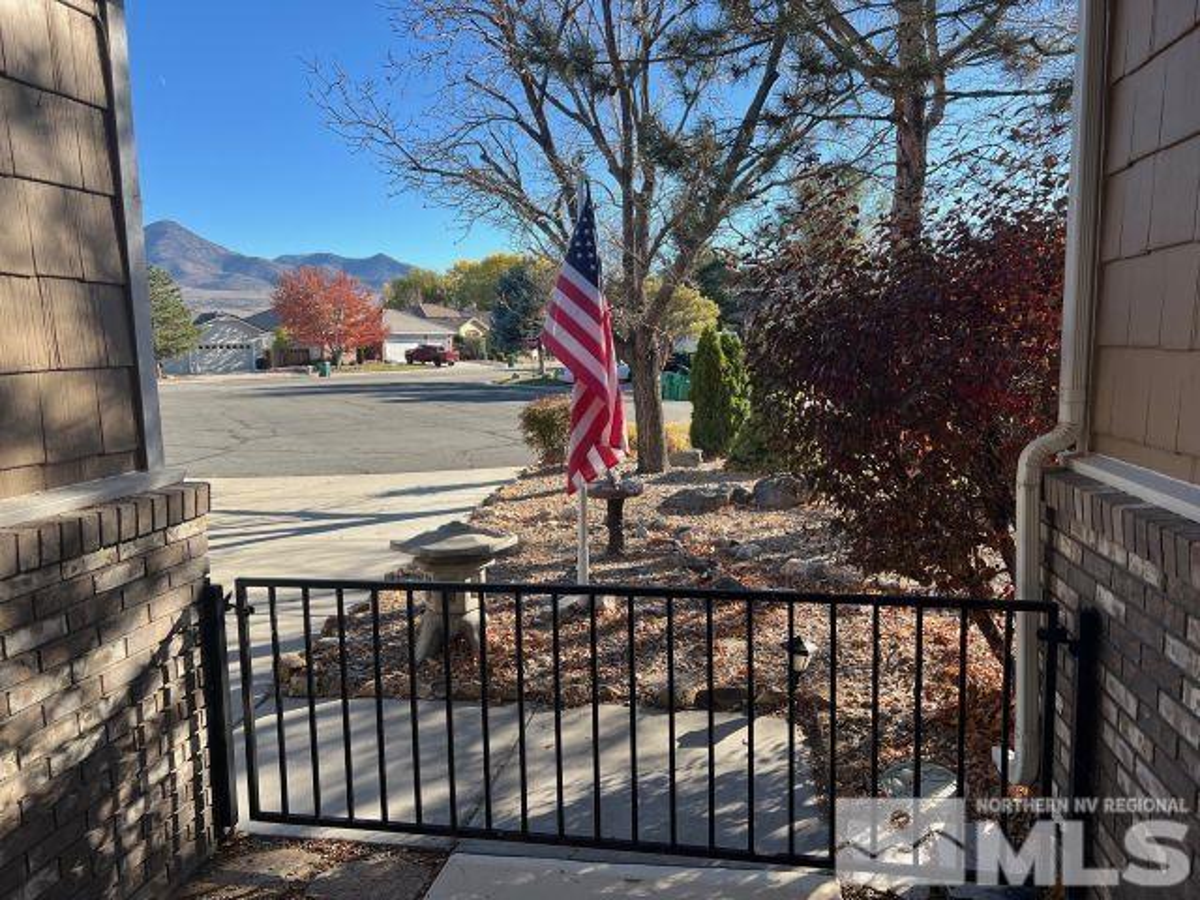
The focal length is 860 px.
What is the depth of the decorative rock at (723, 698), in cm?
405.9
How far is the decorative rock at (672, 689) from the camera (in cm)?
418.6
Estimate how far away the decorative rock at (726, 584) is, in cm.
566.8
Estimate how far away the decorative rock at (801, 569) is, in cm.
621.5
